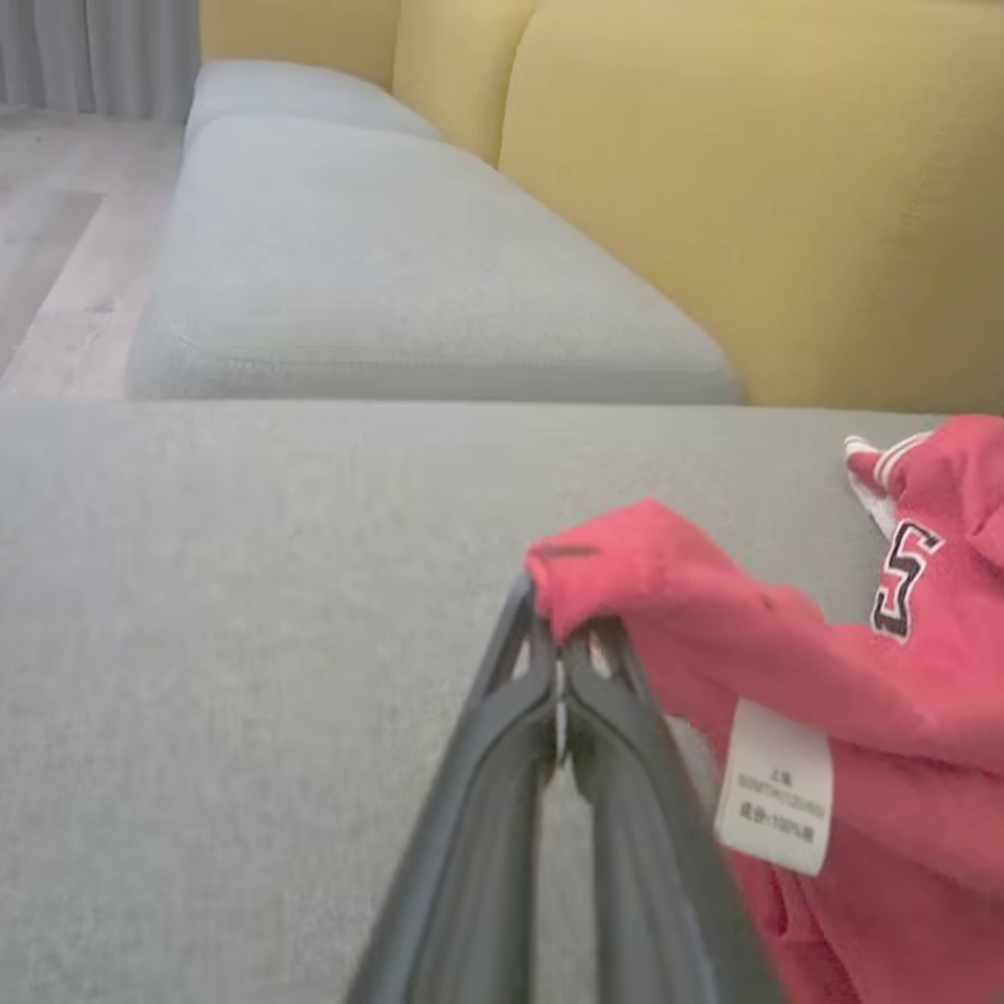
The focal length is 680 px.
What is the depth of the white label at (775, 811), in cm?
11.9
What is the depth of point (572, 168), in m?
1.127
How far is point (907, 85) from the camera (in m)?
0.577
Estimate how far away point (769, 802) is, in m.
0.118
